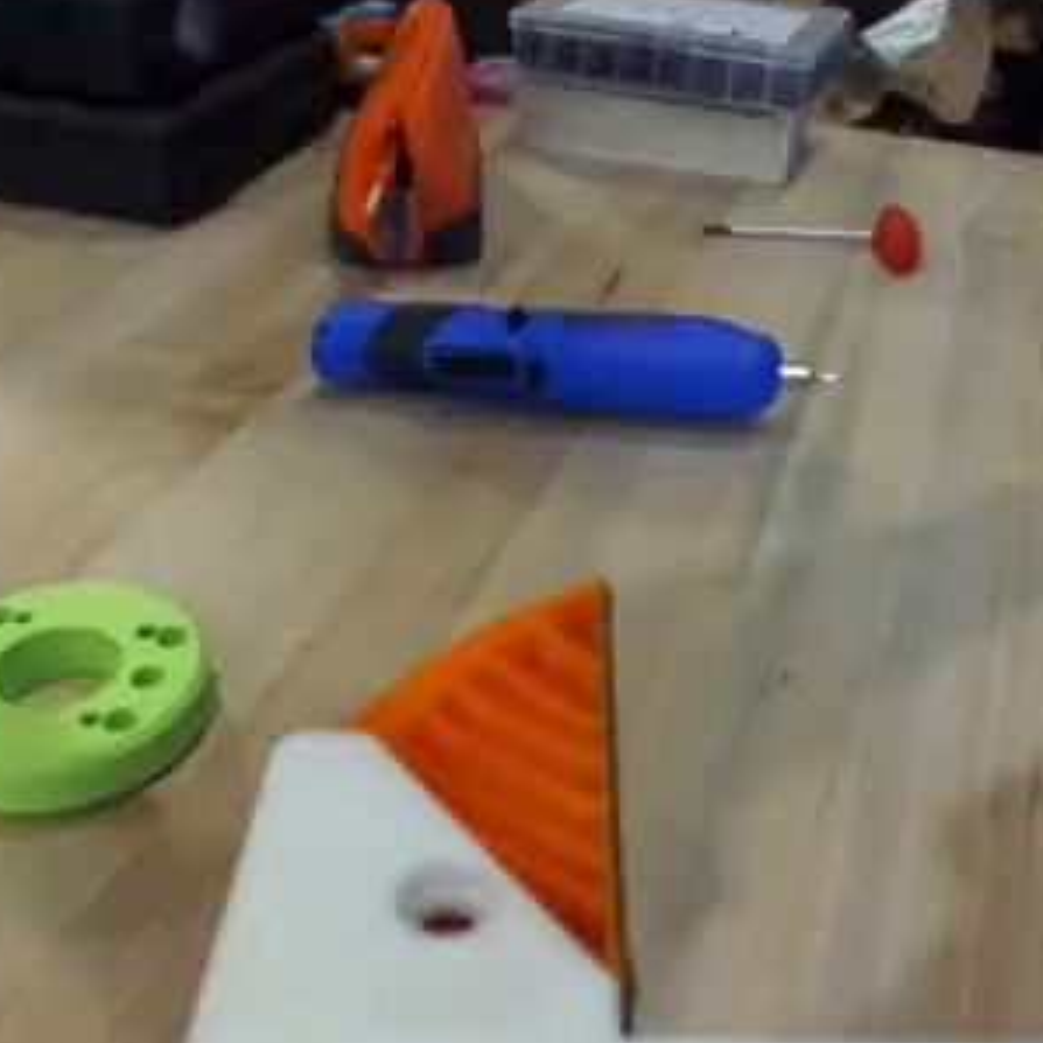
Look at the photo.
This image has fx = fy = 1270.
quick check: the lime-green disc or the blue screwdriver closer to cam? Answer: The lime-green disc, it seems.
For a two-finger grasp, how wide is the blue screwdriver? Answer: I'd put it at 4.2 centimeters.
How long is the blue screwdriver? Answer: 24.2 centimeters or so.
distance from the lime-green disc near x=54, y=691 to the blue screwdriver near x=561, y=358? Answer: Just about 24.5 centimeters.
